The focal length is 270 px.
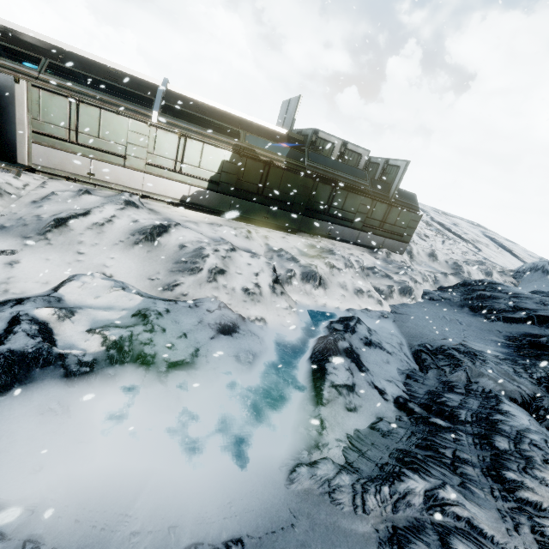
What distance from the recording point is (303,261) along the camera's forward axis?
10.2 metres

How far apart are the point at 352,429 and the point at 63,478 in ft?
13.8

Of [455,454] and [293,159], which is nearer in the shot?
[455,454]

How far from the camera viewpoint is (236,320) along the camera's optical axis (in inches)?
263

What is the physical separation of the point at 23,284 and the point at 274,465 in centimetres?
606

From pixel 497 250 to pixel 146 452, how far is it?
4408 centimetres

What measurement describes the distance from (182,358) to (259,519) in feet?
8.95

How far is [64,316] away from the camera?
4898mm

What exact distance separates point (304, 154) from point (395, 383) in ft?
36.4

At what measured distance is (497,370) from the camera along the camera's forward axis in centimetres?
632

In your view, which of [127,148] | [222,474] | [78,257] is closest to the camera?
[222,474]

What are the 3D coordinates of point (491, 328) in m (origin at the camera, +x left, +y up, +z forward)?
(-7.81, -1.96, 9.86)

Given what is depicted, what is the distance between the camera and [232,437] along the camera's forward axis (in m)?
4.35

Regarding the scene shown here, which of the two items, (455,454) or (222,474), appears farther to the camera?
(455,454)

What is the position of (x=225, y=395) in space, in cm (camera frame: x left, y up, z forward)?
(89, -220, 498)

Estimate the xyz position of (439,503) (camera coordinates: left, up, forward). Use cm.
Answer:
(-201, -278, 334)

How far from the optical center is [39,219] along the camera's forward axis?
7.42 meters

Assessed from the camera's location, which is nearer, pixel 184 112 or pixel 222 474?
pixel 222 474

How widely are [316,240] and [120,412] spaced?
463 inches

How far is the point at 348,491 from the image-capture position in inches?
141

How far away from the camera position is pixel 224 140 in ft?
38.4

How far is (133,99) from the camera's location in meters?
15.0

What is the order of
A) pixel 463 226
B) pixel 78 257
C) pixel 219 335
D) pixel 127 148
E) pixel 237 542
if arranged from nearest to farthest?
pixel 237 542 < pixel 219 335 < pixel 78 257 < pixel 127 148 < pixel 463 226
